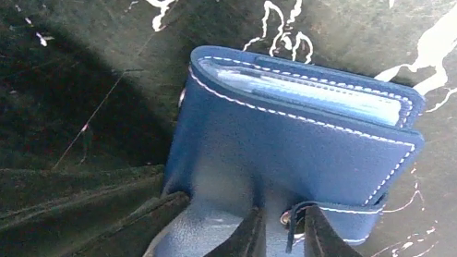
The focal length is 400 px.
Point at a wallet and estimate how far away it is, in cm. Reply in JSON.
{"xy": [297, 138], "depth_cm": 12.3}
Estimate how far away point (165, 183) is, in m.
0.141
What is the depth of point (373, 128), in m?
0.121
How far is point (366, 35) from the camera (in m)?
0.119
